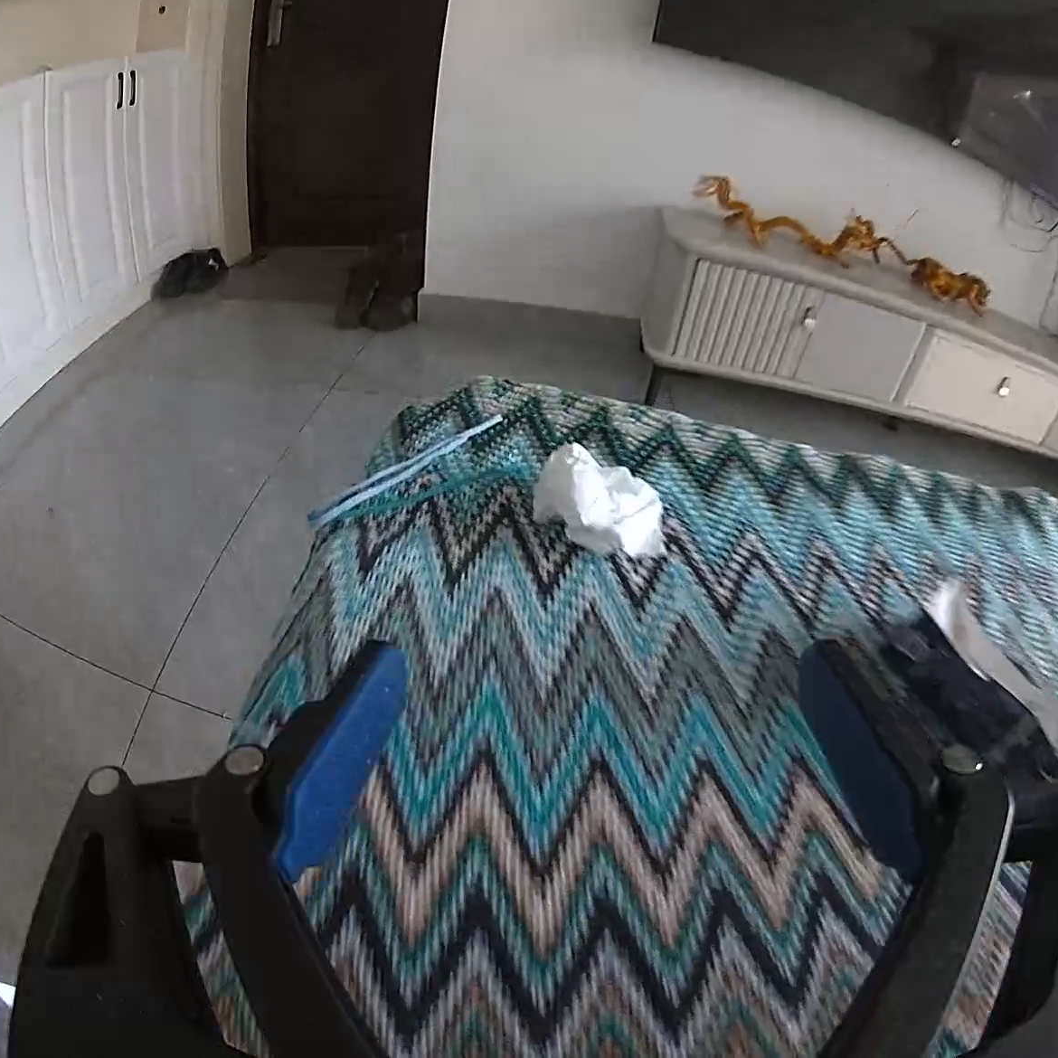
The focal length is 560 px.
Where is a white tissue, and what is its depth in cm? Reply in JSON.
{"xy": [608, 508], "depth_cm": 25.6}
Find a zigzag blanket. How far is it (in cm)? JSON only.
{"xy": [602, 839], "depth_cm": 16.6}
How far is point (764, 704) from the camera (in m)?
0.219
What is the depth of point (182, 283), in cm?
146.9
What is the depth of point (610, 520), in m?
0.254
